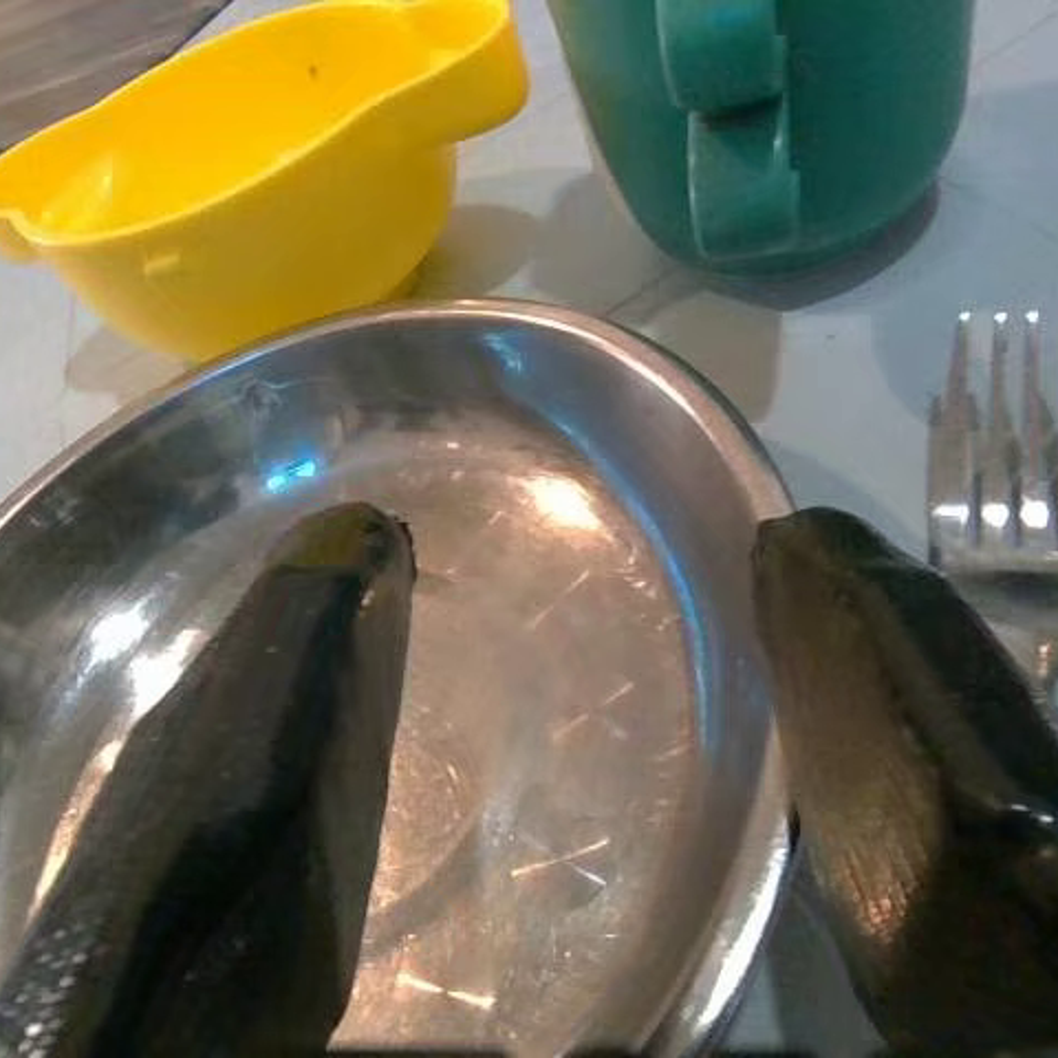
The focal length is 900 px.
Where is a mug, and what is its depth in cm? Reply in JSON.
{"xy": [768, 131], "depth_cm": 12.9}
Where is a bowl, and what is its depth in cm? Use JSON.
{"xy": [587, 825], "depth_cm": 12.8}
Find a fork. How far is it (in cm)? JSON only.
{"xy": [1012, 501], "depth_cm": 13.5}
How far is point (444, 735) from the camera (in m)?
0.146
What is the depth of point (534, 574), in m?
0.165
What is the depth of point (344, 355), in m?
0.186
